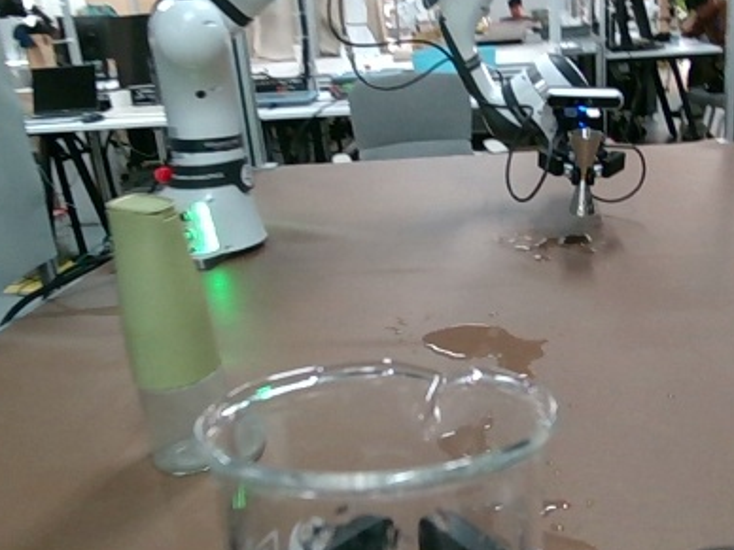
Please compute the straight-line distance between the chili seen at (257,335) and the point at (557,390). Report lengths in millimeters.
No chili visible.

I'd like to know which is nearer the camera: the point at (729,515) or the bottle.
The point at (729,515).

